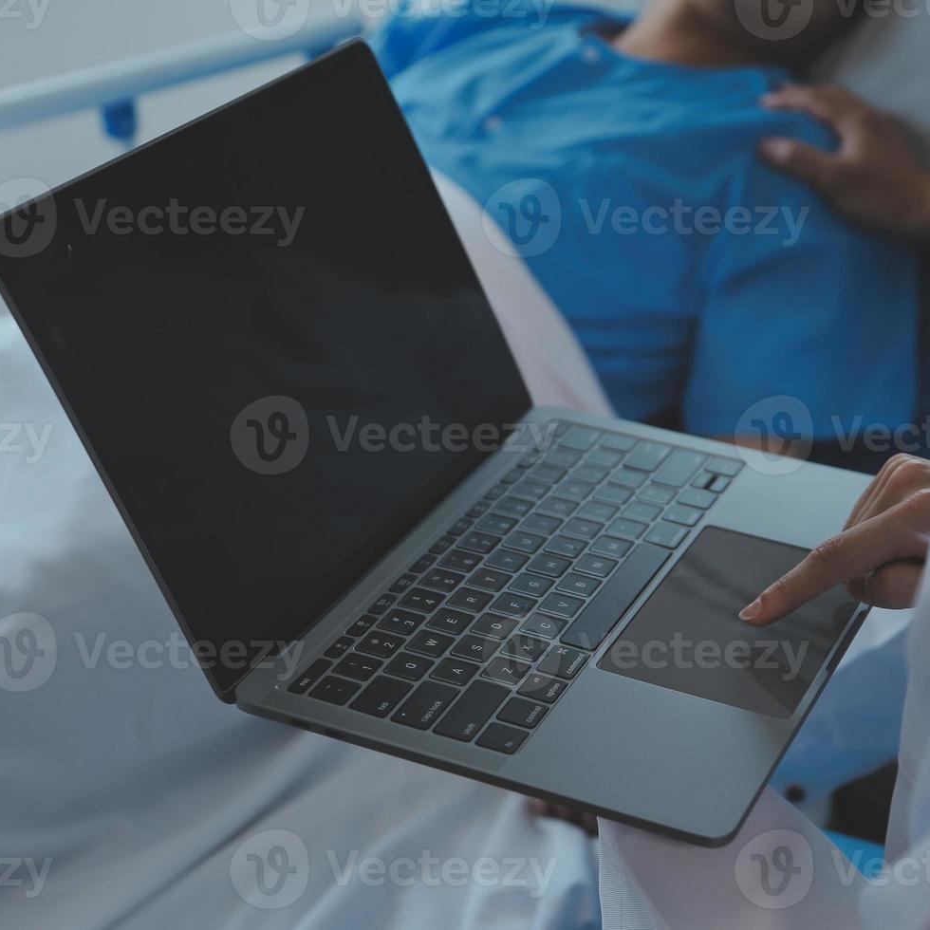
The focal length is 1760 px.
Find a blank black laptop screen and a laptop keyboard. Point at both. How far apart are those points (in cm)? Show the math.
Blank black laptop screen: pixel (264, 346), depth: about 79.1 cm
Laptop keyboard: pixel (522, 587), depth: about 79.8 cm
Offset in the image plane: about 15.9 cm
Depth offset = 79.8 - 79.1 = 0.7 cm
Total distance = sqrt(offset in the image plane^2 + depth offset^2) = sqrt(15.9^2 + 0.7^2) = 15.9 cm
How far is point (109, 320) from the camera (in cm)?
72.2
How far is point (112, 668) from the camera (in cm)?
83.2
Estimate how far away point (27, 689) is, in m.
0.81
